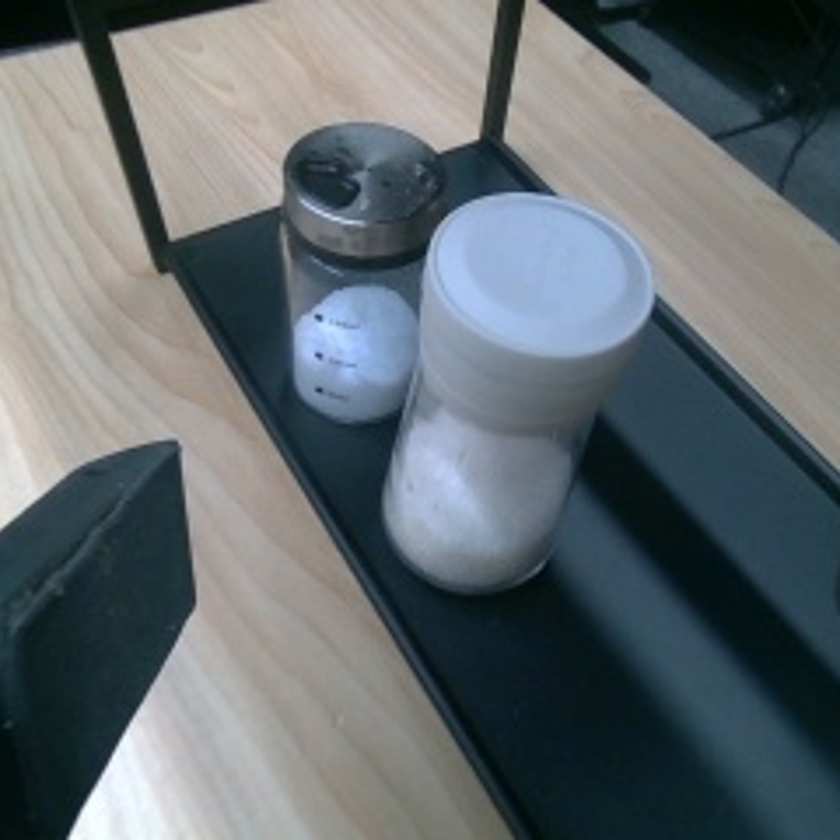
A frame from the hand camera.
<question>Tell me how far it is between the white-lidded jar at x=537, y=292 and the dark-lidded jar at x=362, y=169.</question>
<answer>approx. 3.9 inches</answer>
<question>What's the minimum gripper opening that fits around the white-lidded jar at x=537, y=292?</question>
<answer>approx. 1.9 inches</answer>
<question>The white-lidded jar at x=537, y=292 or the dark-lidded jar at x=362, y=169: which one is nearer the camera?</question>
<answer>the white-lidded jar</answer>
